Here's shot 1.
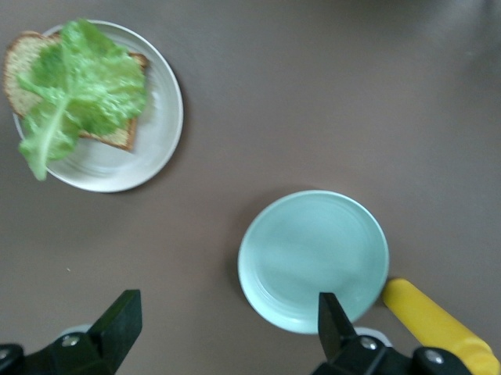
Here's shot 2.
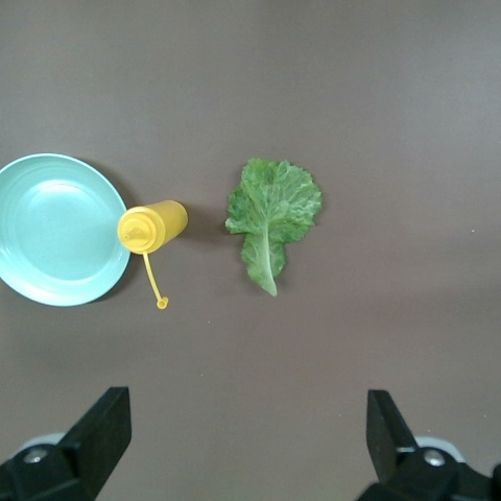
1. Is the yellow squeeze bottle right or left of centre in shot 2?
Left.
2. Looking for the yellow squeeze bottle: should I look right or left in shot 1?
Right.
